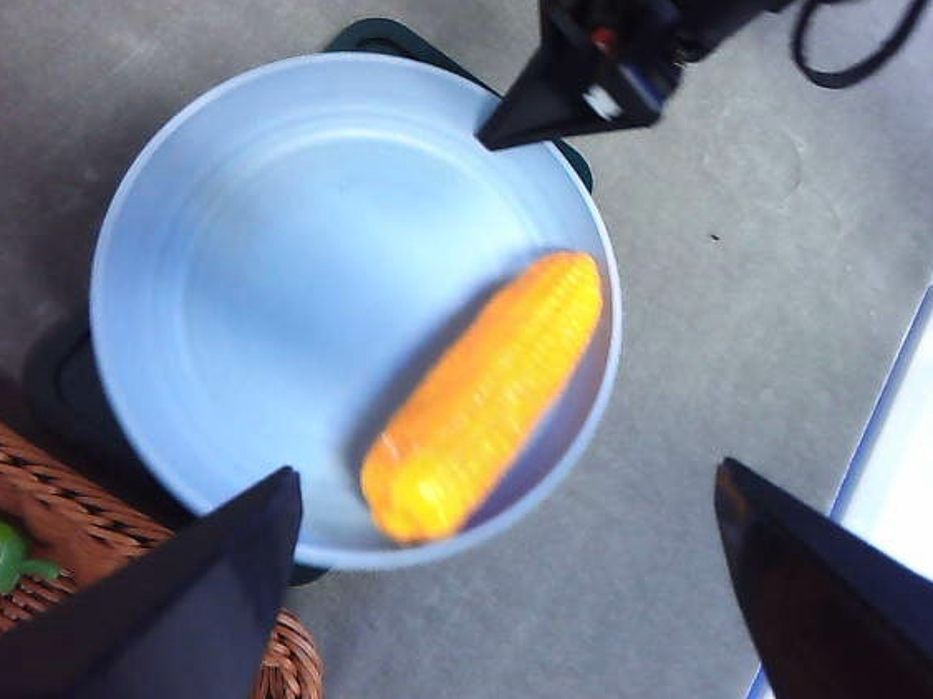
Query: depth from camera for the corn seen at (484, 396)
Result: 30.6 cm.
Query: How far is it, along the gripper's heading, from the fingertips to the plate seen at (284, 285)?
Result: 21.3 cm.
Query: Does aligning the hand with the corn seen at (484, 396) involve moving right? Return a boolean.
Result: False
Query: Is the plate seen at (284, 285) rightward of where the gripper currently is? Return a boolean.
Result: False
